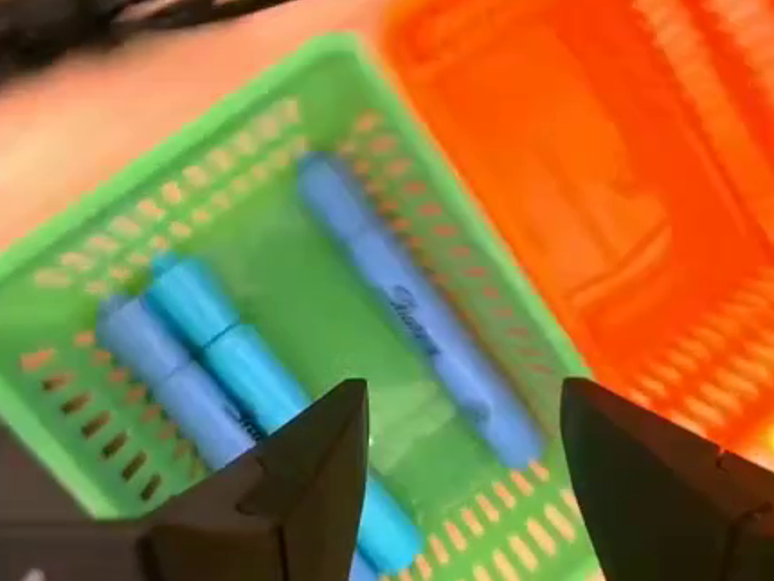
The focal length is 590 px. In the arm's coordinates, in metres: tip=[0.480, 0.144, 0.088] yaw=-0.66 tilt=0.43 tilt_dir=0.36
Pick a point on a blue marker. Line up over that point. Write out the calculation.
Blue marker: at (425, 319)
Spot straight below the gripper: (387, 367)
Error right in the picture ≈ 0.009 m
Error up in the picture ≈ 0.016 m
Picture right, in the arm's axes = (cos(yaw), sin(yaw)) = (cos(-0.66), sin(-0.66)) = (0.790, -0.613)
Picture up, in the arm's axes = (-sin(yaw), cos(yaw)) = (0.613, 0.790)
Move = error right × picture right + error up × picture up = 0.009 × (0.790, -0.613) + 0.016 × (0.613, 0.790) = (0.017, 0.007) m
Goal = tip + move = (0.480, 0.144) + (0.017, 0.007) = (0.497, 0.151) m
Length of the move = √(0.017² + 0.007²) = 0.018 m
Lined up before moving (within 0.02 m)? 0.018 < 0.02, so yes
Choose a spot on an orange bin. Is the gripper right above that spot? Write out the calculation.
Orange bin: at (647, 107)
Spot straight below the gripper: (387, 367)
Error right in the picture ≈ 0.094 m
Error up in the picture ≈ 0.092 m
Picture right, in the arm's axes = (cos(yaw), sin(yaw)) = (cos(-0.66), sin(-0.66)) = (0.790, -0.613)
Picture up, in the arm's axes = (-sin(yaw), cos(yaw)) = (0.613, 0.790)
Move = error right × picture right + error up × picture up = 0.094 × (0.790, -0.613) + 0.092 × (0.613, 0.790) = (0.131, 0.015) m
Goal = tip + move = (0.480, 0.144) + (0.131, 0.015) = (0.611, 0.159) m
Length of the move = √(0.131² + 0.015²) = 0.132 m
Lined up (within 0.02 m)? 0.132 ≥ 0.02, so no
